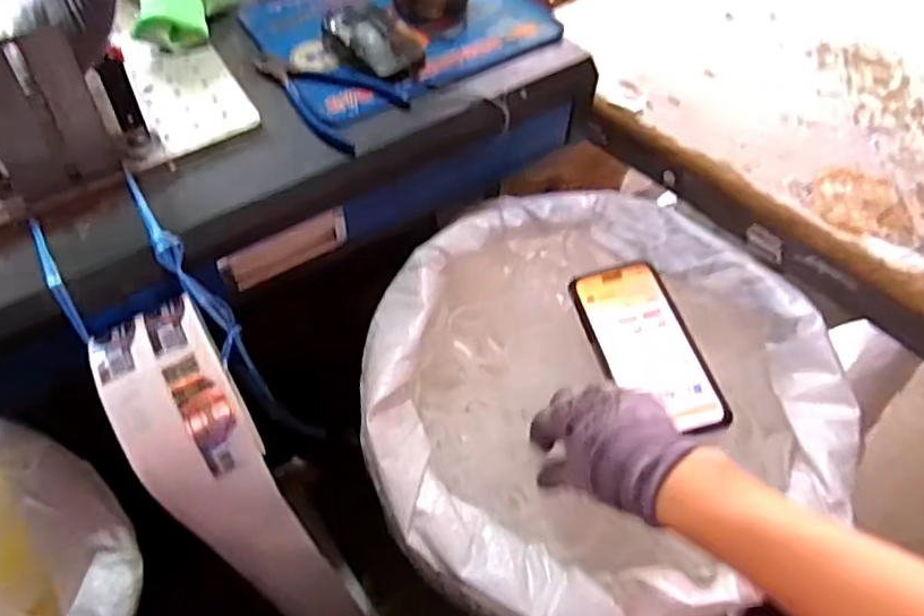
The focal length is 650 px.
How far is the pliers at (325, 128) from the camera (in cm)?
55.2
